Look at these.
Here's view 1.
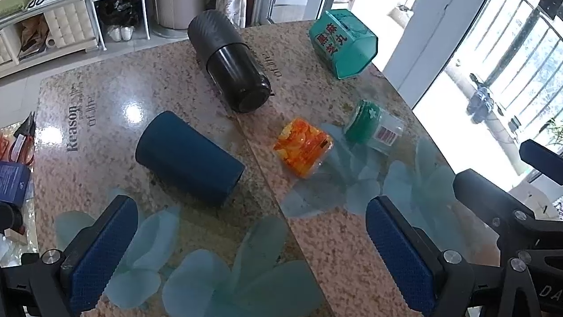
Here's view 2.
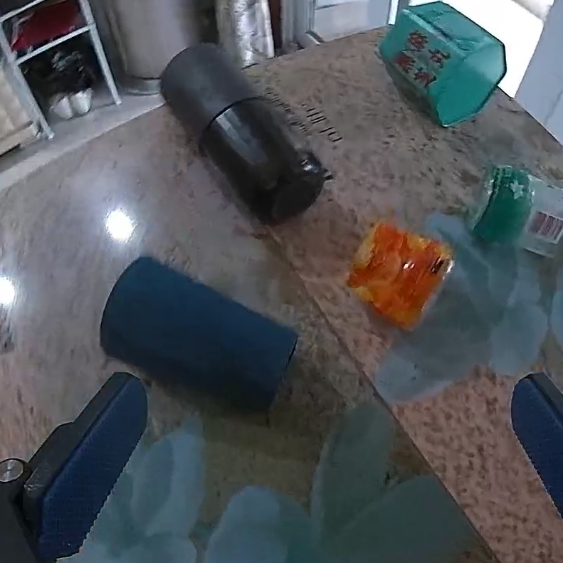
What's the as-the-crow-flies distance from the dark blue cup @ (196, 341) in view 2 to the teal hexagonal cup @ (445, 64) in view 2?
30.9 centimetres.
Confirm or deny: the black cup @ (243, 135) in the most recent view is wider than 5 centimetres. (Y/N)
Y.
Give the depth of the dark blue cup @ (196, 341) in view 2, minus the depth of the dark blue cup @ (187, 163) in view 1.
-4.3 centimetres.
